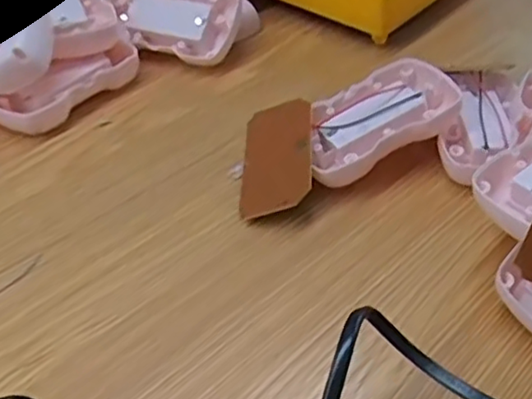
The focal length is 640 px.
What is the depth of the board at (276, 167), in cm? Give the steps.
Edge pixels: (280, 103), (274, 212)
Physical size ≈ 5.5 cm
Size in the image = √((280 - 274)² + (212 - 103)²) = 109 px
Depth = focal length × physical size / size in the image = 640 × 5.5 / 109 = 32.3 cm
